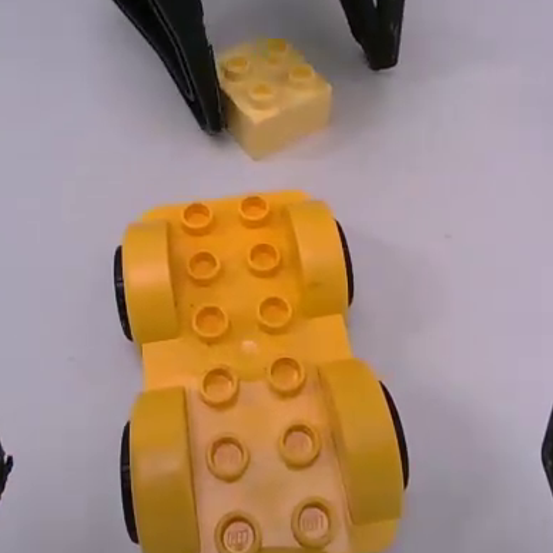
the square yellow plastic block at pixel (278, 96) how wide
0.033 metres
